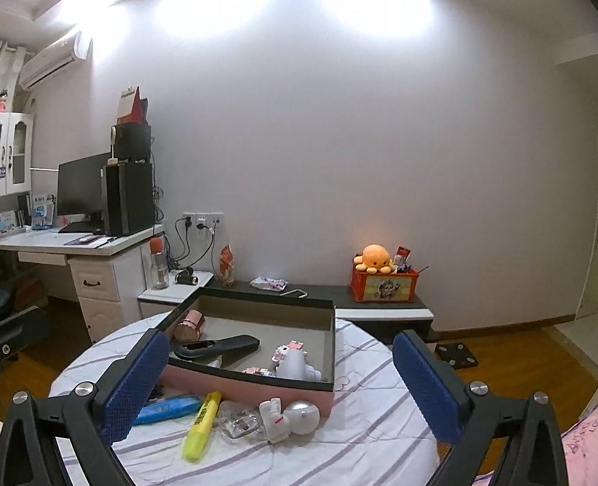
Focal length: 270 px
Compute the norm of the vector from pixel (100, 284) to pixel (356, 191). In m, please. 1.35 meters
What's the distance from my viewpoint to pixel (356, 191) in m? 1.39 meters
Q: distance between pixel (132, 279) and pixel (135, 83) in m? 1.22 meters
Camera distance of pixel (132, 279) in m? 1.09 meters
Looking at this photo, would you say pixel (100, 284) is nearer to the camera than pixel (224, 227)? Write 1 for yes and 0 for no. 1
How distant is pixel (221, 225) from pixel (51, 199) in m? 1.45 meters
